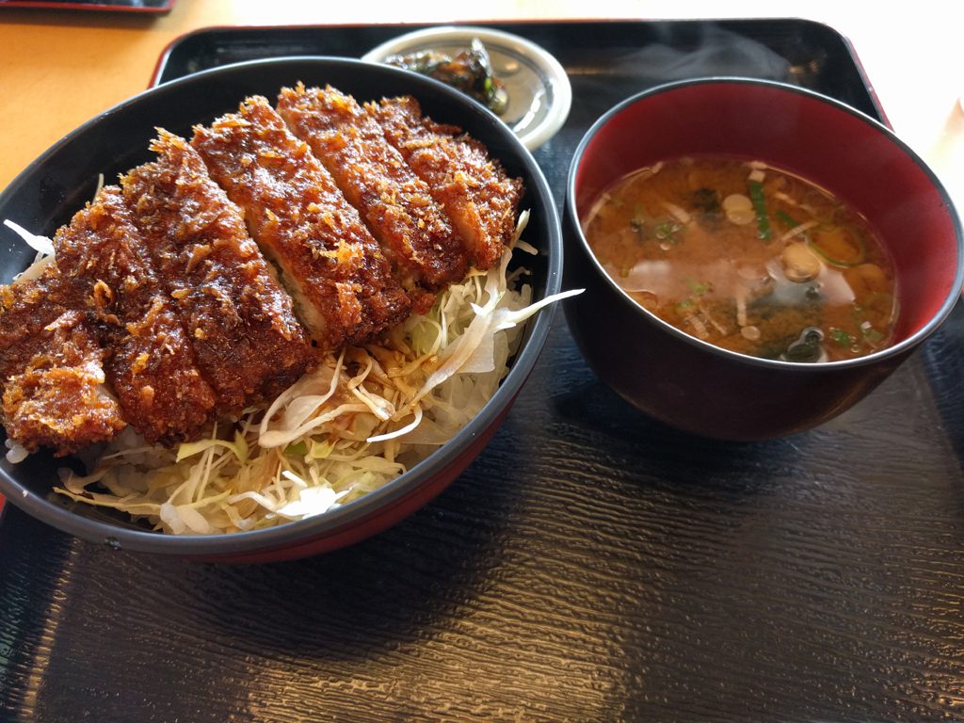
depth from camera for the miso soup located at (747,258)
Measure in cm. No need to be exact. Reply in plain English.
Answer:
It's roughly 26 cm from the lens.
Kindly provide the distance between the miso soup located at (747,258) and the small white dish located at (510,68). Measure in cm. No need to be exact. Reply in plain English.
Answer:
About 15 cm.
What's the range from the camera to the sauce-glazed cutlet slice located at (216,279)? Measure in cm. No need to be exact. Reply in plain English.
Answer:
Approximately 20 cm.
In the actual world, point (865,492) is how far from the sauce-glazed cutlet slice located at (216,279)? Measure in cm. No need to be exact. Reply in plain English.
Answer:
Around 19 cm, point to point.
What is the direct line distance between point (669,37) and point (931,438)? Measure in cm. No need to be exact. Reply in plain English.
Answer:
About 20 cm apart.
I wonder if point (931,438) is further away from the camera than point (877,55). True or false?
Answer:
False
